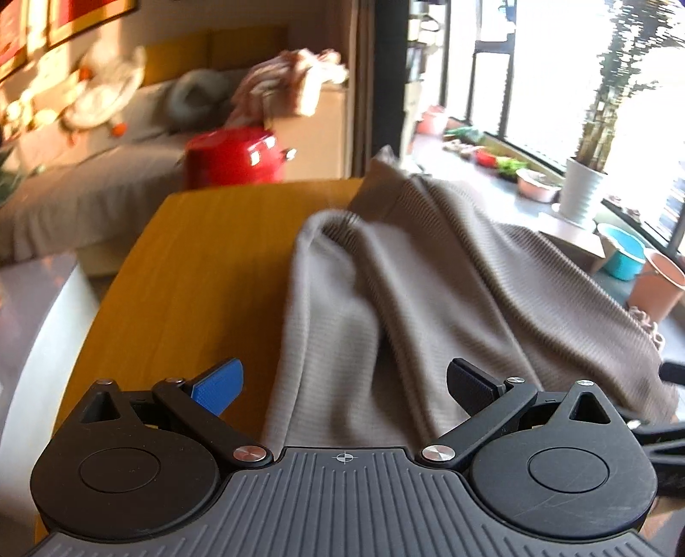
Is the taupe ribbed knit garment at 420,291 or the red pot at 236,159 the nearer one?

The taupe ribbed knit garment.

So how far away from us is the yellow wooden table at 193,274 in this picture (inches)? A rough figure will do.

12 in.

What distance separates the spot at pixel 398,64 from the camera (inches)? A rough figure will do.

47 in.

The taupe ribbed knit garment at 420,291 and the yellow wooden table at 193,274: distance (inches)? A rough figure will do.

9 in.

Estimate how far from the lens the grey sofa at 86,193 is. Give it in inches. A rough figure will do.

32 in.

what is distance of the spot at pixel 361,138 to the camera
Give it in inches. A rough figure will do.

44 in.

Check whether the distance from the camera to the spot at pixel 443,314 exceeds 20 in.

No.

